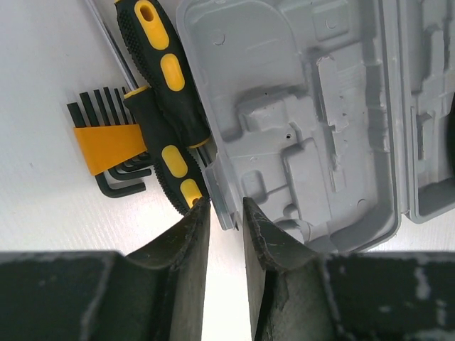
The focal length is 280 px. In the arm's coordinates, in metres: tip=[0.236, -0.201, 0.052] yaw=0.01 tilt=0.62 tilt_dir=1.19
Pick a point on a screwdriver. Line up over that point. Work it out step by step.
Screwdriver: at (151, 38)
Going straight down, the gripper lands at: (222, 200)
Gap right in the image ≈ -0.032 m
Gap up in the image ≈ 0.083 m
Image right, in the arm's axes = (cos(yaw), sin(yaw)) = (cos(0.01), sin(0.01)) = (1.000, 0.010)
Image up, in the arm's axes = (-sin(yaw), cos(yaw)) = (-0.010, 1.000)
Move = gap right * image right + gap up * image up = -0.032 * (1.000, 0.010) + 0.083 * (-0.010, 1.000) = (-0.033, 0.083) m
Goal = tip + move = (0.236, -0.201) + (-0.033, 0.083) = (0.203, -0.118) m
Distance to move = sqrt((-0.033)^2 + 0.083^2) = 0.089 m
Lined up already (within 0.02 m)? 0.089 >= 0.02, so no
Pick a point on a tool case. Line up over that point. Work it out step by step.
Tool case: at (325, 95)
Going straight down, the gripper lands at: (222, 200)
Gap right in the image ≈ 0.076 m
Gap up in the image ≈ 0.055 m
Image right, in the arm's axes = (cos(yaw), sin(yaw)) = (cos(0.01), sin(0.01)) = (1.000, 0.010)
Image up, in the arm's axes = (-sin(yaw), cos(yaw)) = (-0.010, 1.000)
Move = gap right * image right + gap up * image up = 0.076 * (1.000, 0.010) + 0.055 * (-0.010, 1.000) = (0.075, 0.056) m
Goal = tip + move = (0.236, -0.201) + (0.075, 0.056) = (0.311, -0.145) m
Distance to move = sqrt(0.075^2 + 0.056^2) = 0.094 m
Lined up already (within 0.02 m)? 0.094 >= 0.02, so no
